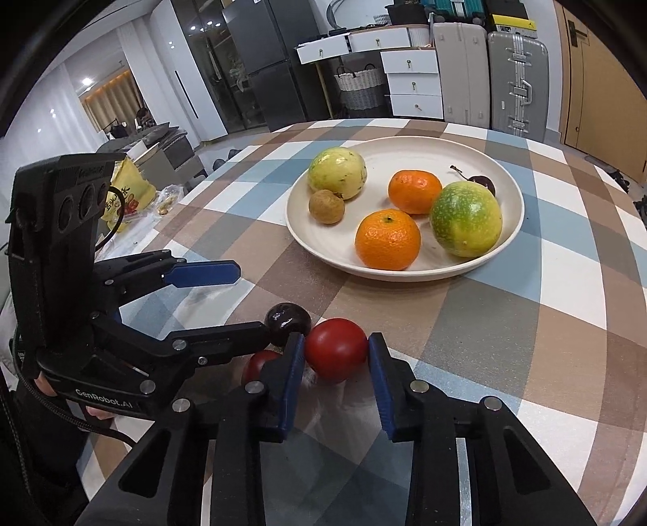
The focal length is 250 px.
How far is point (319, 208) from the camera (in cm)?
20.5
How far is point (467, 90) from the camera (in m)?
1.049
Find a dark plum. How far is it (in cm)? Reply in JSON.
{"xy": [288, 319], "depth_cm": 14.8}
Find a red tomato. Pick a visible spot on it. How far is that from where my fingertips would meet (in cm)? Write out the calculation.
Where the fingertips would meet: at (337, 348), depth ≈ 12.9 cm
Red tomato: at (337, 349), depth ≈ 11.5 cm
Forward = object depth - fingertip depth = 11.5 - 12.9 = -1.4 cm
Right of the fingertips ≈ 0.0 cm
Down from the fingertips ≈ -0.3 cm
Total distance = sqrt(forward^2 + right^2 + down^2) = sqrt((-1.4)^2 + 0.0^2 + (-0.3)^2) = 1.4 cm
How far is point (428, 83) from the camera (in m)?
1.171
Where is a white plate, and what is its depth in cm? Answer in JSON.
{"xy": [514, 231], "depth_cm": 13.7}
